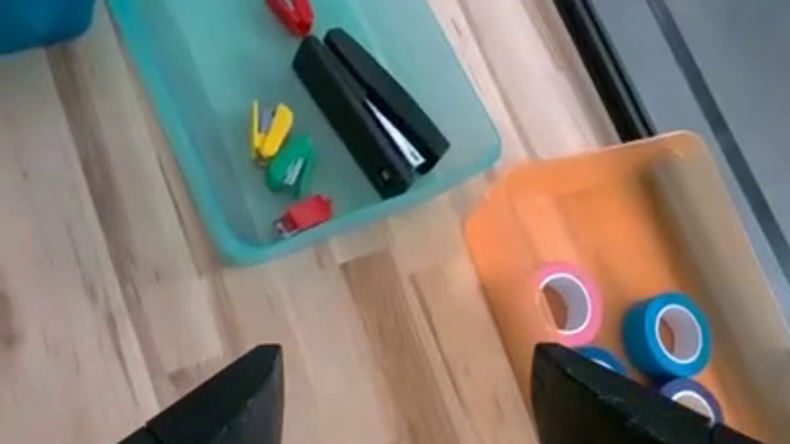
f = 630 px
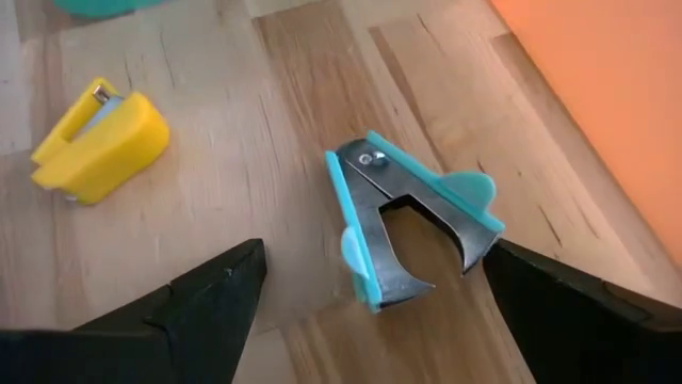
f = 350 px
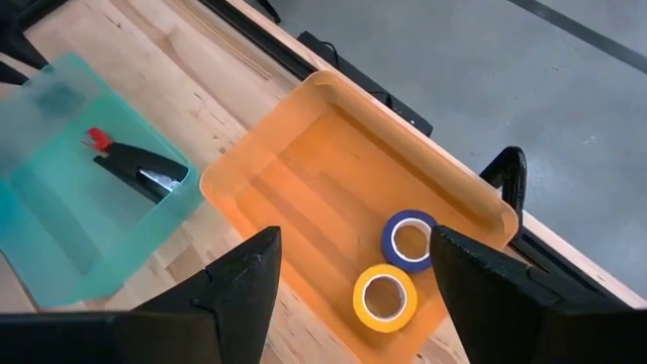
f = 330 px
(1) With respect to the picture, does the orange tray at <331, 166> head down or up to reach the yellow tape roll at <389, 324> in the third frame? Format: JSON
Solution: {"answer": "down"}
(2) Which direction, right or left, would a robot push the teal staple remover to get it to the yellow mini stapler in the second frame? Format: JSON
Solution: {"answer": "left"}
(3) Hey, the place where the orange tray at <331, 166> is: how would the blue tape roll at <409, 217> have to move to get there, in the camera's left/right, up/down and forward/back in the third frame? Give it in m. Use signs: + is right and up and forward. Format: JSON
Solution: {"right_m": -0.081, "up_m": 0.056, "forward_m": 0.050}
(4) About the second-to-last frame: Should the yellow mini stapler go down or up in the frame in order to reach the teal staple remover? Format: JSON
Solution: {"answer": "down"}
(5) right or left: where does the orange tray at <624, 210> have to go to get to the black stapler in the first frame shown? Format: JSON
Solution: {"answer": "left"}
